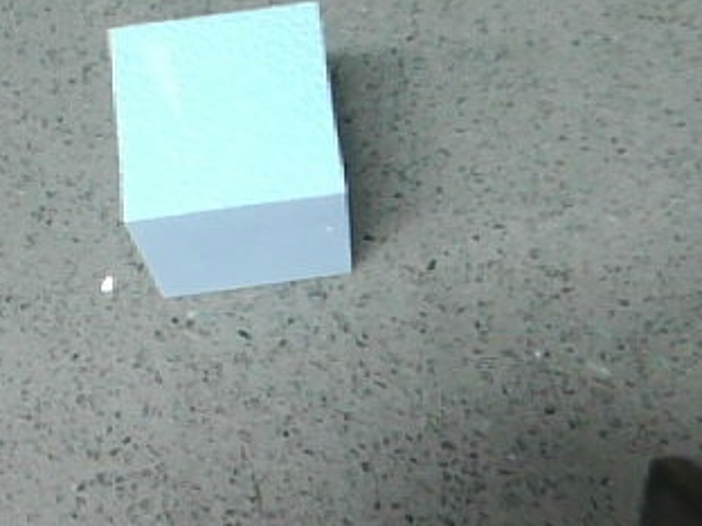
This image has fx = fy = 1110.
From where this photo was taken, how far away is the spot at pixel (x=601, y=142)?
14.1 inches
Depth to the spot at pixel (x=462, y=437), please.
12.9 inches
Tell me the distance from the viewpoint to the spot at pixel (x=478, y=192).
14.0 inches
